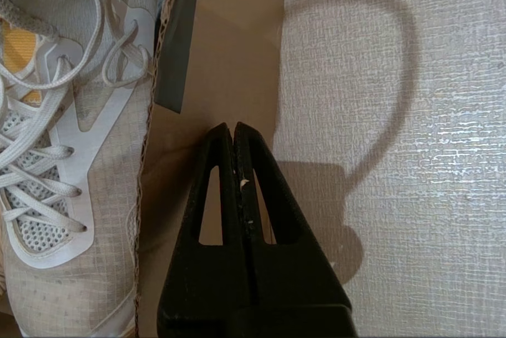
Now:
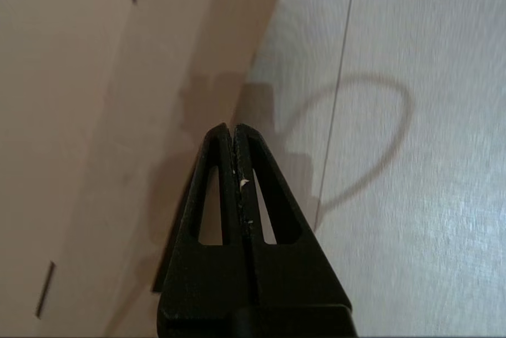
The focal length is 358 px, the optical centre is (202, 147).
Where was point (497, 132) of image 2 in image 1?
out of view
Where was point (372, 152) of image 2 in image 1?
[327, 95]
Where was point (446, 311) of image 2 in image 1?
[489, 302]
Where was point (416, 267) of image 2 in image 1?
[430, 247]
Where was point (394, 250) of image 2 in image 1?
[392, 230]
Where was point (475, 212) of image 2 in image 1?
[499, 145]
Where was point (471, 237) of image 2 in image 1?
[502, 184]
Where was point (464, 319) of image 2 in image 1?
out of view
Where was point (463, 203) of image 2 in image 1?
[477, 137]
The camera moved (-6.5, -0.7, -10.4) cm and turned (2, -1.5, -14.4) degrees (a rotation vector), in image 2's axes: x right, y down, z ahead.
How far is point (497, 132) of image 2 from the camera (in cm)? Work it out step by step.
Match in image 1: out of view, so can't triangulate
Depth: about 27.3 cm
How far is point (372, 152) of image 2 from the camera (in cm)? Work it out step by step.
Match in image 1: (327, 95)
Lens distortion: small
Corrected for the turn = (327, 95) rotated by (-2, 1.5, 14.4) degrees = (345, 141)
Shift in x = 345 - 372 = -27 px
Pixels from centre = 345 - 202 = 143 px
Depth = (focal length * move right - pixels from centre * move ahead) / shift = (358 * (-6.5) - 143 * (-10.4)) / (-27) = (-2327 - (-1487.2)) / (-27) = -839.8 / (-27) = 31.1 cm
